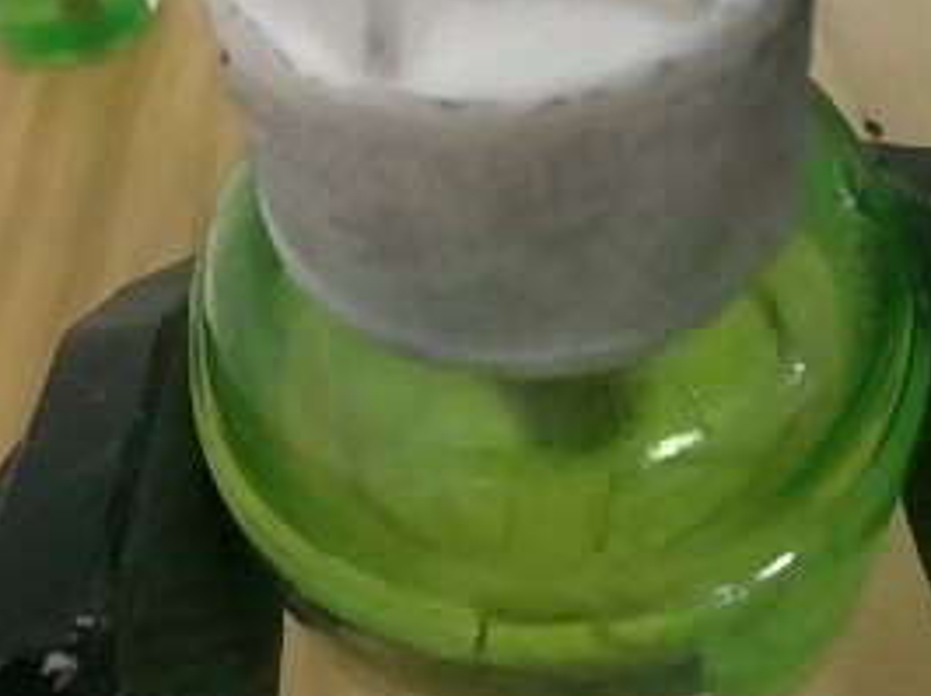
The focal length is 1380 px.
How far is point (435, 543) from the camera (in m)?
0.07
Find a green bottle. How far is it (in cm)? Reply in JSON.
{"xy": [617, 589], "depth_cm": 6.7}
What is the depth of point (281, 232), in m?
0.06
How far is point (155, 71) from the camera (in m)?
0.37
